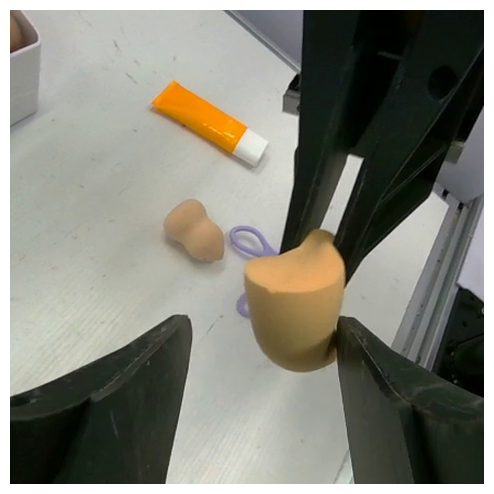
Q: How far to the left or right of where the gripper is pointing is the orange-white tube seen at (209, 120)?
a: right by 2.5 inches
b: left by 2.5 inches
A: b
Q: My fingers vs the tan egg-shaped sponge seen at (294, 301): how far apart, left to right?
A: right by 0.4 inches
